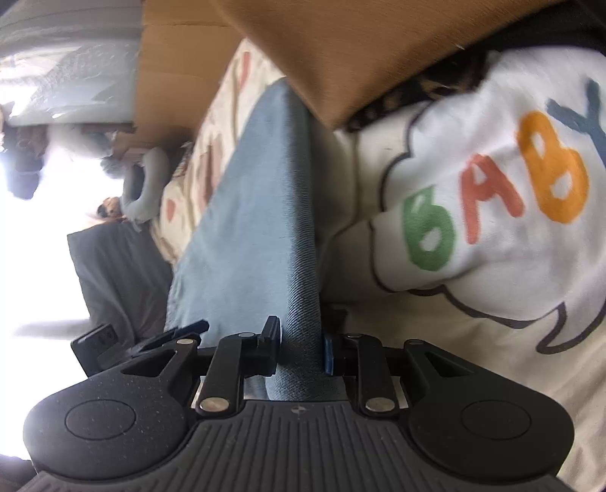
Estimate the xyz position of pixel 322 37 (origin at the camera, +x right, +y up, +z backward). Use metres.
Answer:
(0.012, 0.110, -0.110)

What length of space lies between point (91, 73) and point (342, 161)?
0.785 meters

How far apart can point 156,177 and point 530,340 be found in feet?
3.212

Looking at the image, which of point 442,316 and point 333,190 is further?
point 333,190

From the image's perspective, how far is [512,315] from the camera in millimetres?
91

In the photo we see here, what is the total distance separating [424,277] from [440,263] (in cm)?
1.2

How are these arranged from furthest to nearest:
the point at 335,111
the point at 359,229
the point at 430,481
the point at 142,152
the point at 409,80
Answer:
the point at 142,152 > the point at 359,229 > the point at 335,111 > the point at 409,80 > the point at 430,481

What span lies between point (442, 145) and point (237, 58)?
466 millimetres

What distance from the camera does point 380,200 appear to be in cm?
15.7

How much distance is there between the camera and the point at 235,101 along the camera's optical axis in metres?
0.406

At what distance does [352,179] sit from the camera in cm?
17.1

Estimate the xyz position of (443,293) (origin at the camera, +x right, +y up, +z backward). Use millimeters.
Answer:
(70, -18, -123)

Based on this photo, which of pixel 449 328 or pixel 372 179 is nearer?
pixel 449 328

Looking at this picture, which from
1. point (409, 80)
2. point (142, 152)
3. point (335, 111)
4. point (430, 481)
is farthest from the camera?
point (142, 152)

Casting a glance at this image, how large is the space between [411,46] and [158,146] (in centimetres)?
101.2

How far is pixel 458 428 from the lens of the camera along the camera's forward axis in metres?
0.044

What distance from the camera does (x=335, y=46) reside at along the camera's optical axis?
0.362 feet

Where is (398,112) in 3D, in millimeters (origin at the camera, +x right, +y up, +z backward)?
(53, 77, -131)

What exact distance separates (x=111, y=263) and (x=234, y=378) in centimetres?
109.8

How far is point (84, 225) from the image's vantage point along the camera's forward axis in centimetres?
94.7

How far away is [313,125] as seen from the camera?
0.173 meters

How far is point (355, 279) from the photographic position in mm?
167
